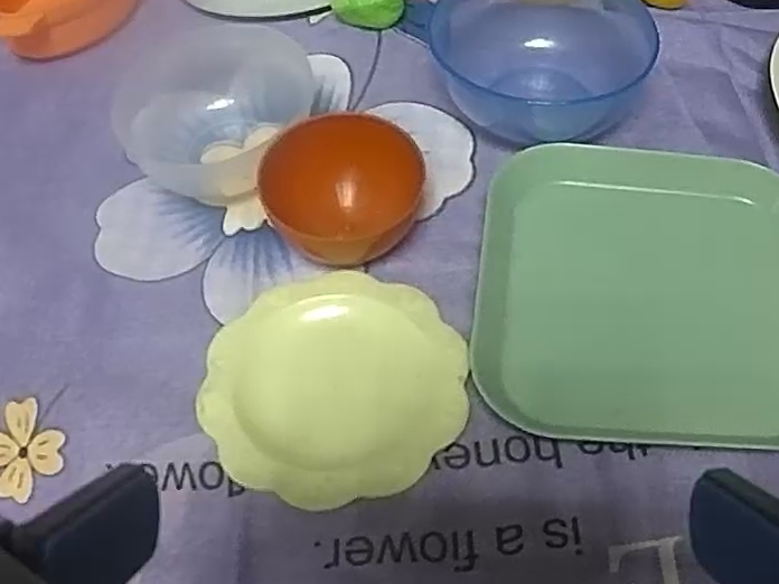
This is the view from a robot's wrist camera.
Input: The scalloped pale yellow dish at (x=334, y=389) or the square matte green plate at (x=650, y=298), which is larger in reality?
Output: square matte green plate
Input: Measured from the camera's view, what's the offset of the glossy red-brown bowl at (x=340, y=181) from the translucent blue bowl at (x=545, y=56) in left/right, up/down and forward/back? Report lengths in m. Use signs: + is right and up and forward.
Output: (-0.096, -0.072, -0.071)
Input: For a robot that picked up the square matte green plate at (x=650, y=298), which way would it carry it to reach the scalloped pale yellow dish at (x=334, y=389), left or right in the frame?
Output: left
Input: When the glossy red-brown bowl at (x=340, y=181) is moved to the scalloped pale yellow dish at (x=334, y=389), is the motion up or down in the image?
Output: down
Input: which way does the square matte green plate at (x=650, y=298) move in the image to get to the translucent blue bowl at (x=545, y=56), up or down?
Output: up
